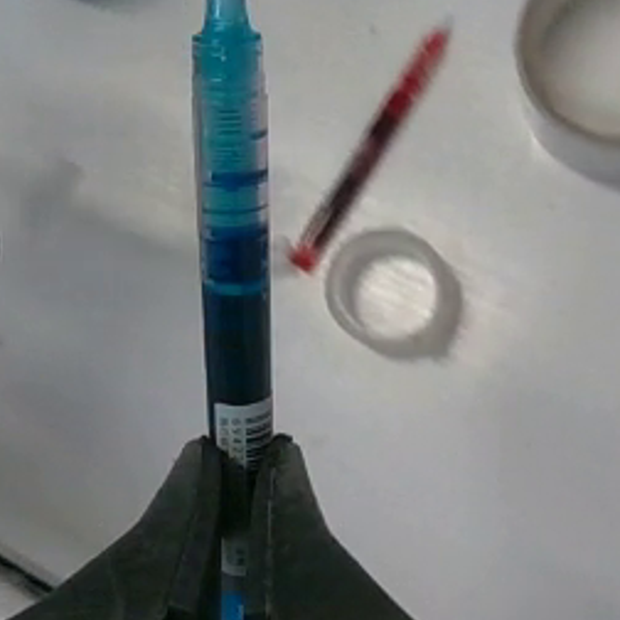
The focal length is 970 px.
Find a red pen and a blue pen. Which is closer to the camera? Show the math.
Red pen: at (421, 67), depth ~ 40.5 cm
Blue pen: at (230, 84), depth ~ 12.0 cm
Depths: 12.0 < 40.5
Closer to the camera: blue pen
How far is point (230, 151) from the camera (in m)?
0.124
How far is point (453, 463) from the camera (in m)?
0.390
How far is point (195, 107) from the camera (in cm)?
12.4
